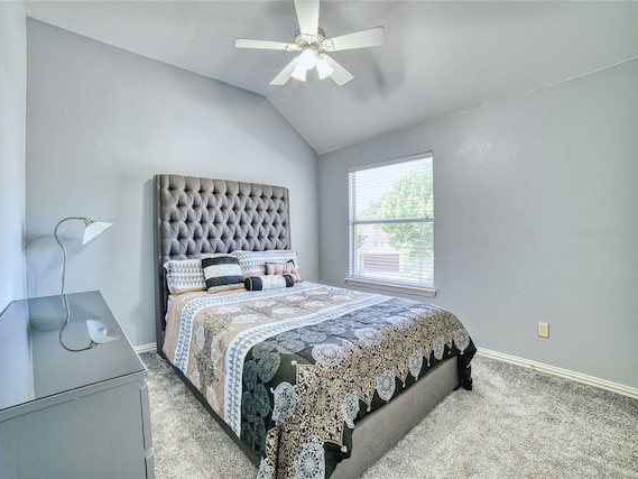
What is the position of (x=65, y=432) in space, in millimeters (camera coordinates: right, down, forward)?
(-679, 515, 765)

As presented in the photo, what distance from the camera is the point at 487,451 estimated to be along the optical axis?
5.46 ft

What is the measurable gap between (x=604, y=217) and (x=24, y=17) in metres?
4.75

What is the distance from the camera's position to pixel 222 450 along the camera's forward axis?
1635 millimetres

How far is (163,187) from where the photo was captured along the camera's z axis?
2853 mm

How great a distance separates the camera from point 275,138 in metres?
3.96

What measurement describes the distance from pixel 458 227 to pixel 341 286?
1.77 m

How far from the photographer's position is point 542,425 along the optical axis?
74.1 inches

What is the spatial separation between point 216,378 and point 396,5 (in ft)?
9.68

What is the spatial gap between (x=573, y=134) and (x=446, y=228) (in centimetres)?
124

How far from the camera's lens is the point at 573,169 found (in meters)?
2.43

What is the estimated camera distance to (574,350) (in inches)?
96.4

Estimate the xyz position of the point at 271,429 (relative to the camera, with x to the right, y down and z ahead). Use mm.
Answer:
(-207, 823, 1275)

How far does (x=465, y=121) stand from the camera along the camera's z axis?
2.99m

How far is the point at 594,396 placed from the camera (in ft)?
7.25

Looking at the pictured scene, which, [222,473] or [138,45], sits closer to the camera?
[222,473]

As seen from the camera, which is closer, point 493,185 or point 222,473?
point 222,473

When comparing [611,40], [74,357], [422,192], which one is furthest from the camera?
[422,192]

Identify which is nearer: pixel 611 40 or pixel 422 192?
pixel 611 40

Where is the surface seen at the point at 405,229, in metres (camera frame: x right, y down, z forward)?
(1.03, -0.12, 3.56)

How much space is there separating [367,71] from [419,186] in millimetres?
1349

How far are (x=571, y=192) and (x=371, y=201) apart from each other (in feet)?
6.47

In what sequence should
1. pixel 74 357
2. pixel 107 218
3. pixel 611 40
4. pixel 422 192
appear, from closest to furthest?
pixel 74 357 → pixel 611 40 → pixel 107 218 → pixel 422 192
